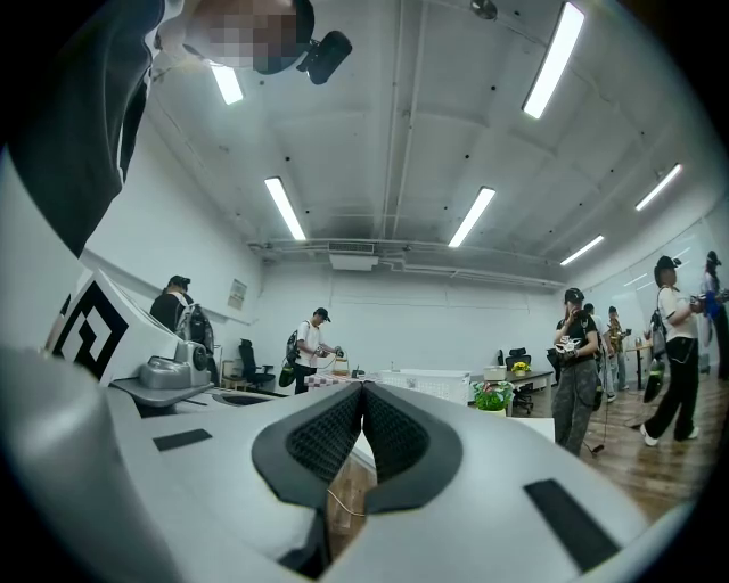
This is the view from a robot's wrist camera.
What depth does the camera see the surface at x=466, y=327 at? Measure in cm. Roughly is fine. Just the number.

339

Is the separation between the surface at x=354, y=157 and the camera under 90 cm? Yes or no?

No.

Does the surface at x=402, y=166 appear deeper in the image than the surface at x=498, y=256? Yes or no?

No.

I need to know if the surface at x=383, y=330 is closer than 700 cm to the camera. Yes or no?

Yes.

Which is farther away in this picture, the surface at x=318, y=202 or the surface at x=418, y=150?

surface at x=318, y=202

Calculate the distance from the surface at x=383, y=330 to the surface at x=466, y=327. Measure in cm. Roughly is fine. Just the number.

184

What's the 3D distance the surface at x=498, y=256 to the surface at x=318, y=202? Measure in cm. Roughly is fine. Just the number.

444

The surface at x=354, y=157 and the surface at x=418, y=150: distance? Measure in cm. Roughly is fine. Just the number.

89

